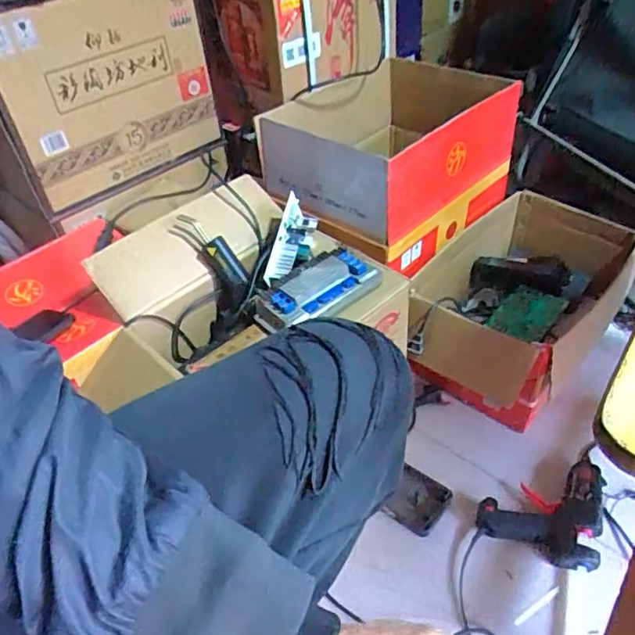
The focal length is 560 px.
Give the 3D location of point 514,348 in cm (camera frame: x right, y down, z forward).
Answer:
(28.5, 4.5, 80.7)

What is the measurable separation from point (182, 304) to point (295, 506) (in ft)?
1.671

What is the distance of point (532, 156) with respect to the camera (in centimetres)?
127.5

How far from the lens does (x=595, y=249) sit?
1.025 metres

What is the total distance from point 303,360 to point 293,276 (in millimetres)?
388

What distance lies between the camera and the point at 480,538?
0.781 metres

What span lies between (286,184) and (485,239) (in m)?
0.381

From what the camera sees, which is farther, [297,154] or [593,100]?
[593,100]

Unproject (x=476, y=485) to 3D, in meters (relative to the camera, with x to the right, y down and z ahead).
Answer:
(0.247, 0.261, 0.871)

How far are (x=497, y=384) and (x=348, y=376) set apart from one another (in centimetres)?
54.2

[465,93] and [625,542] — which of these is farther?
[465,93]

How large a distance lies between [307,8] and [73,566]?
2.799 ft

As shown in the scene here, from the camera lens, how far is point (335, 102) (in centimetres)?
100.4

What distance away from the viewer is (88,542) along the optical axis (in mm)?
265

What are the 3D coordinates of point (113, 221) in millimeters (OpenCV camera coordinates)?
(-343, -161, 944)

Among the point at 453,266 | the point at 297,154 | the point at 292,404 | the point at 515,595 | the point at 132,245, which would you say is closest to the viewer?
the point at 292,404

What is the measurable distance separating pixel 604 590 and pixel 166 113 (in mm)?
982

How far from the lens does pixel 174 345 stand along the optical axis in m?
0.825

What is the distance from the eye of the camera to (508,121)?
1024 mm

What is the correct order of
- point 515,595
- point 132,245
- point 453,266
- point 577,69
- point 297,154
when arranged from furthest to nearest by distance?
point 577,69 → point 453,266 → point 297,154 → point 132,245 → point 515,595

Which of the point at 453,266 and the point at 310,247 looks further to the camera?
the point at 453,266

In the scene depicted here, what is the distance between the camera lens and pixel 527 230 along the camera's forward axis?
106.8cm

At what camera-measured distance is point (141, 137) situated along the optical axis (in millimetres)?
964
